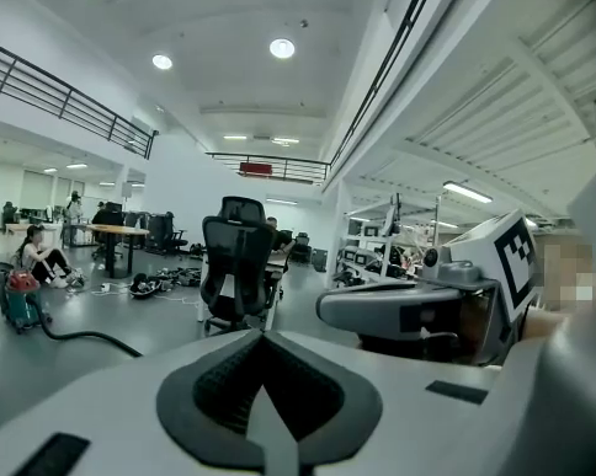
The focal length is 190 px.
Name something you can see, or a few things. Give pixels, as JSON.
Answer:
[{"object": "vacuum cleaner", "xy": [21, 298]}]

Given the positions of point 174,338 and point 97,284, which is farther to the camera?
point 97,284

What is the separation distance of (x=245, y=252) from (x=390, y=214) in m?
1.48

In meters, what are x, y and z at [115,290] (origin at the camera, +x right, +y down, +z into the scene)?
(-2.251, 0.685, 1.596)

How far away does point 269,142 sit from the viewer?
8535mm

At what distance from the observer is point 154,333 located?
1.21m

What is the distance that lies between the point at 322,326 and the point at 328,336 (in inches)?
9.31

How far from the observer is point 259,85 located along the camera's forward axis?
16.441 ft

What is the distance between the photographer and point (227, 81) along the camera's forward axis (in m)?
4.74

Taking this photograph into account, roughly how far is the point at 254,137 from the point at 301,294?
25.175 ft

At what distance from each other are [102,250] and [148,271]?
1.35m

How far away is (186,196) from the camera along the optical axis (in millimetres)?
4518

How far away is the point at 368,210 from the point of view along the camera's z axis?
2796mm

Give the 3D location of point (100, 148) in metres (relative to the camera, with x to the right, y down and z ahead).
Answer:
(-4.667, -2.298, 2.703)

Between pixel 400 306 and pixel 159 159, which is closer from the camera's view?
pixel 400 306

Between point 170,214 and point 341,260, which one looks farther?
point 170,214

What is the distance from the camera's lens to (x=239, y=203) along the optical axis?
1.13m

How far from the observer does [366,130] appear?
2.50 meters
